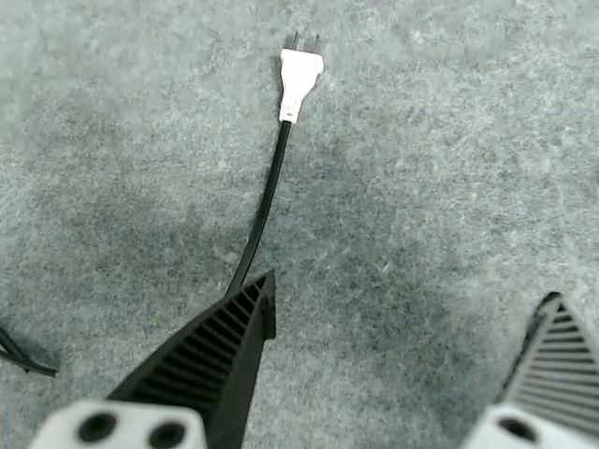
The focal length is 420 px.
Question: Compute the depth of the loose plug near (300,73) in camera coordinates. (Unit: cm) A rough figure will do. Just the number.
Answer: 24

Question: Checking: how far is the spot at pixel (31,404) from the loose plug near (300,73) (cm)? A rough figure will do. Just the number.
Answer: 23

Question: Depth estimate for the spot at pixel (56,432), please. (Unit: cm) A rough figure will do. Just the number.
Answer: 7

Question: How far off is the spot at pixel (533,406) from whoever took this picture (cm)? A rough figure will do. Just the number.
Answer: 7

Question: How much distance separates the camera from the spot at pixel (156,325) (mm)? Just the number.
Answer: 220

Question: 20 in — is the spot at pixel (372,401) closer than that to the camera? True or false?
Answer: True.

